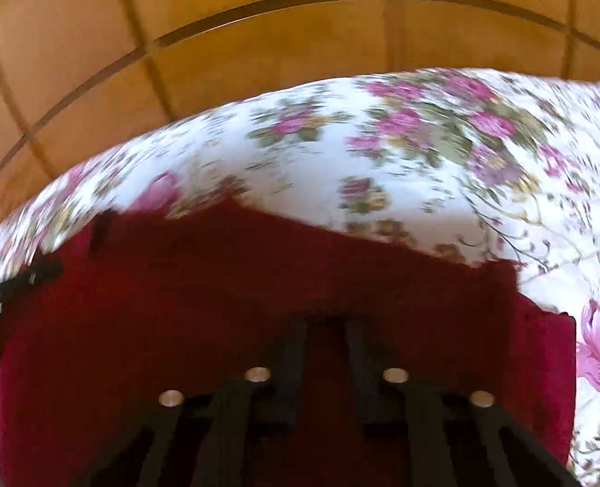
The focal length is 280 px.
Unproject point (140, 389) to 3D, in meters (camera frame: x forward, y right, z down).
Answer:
(0.103, -0.076, 0.066)

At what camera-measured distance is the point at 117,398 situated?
0.101 metres

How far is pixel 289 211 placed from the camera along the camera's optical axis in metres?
0.175

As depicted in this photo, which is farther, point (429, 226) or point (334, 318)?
point (429, 226)

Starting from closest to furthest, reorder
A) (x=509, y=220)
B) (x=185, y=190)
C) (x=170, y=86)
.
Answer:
(x=509, y=220) < (x=185, y=190) < (x=170, y=86)

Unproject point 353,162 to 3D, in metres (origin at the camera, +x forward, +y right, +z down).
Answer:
(0.198, 0.038, -0.060)

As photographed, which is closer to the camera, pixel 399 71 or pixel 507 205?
pixel 507 205

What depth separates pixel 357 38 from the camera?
32.9 cm

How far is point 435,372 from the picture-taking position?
90 millimetres

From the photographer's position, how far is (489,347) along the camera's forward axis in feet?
0.297

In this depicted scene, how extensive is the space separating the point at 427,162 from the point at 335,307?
0.141 metres

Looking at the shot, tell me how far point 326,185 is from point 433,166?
8.2 centimetres

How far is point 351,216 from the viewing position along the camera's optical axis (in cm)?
16.3

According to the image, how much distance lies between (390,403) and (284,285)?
0.075 metres

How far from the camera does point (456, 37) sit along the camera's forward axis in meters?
0.303

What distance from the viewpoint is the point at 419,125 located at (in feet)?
0.726

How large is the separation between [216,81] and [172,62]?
0.275ft

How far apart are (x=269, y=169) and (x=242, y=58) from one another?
274 millimetres

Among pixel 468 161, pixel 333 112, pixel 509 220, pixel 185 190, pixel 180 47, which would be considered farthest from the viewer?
pixel 180 47

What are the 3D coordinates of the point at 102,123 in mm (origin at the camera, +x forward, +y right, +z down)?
(406, -380, -230)

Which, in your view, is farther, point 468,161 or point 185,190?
point 185,190

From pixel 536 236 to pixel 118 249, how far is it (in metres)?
0.274

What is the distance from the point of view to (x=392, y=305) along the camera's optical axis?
11.3 centimetres
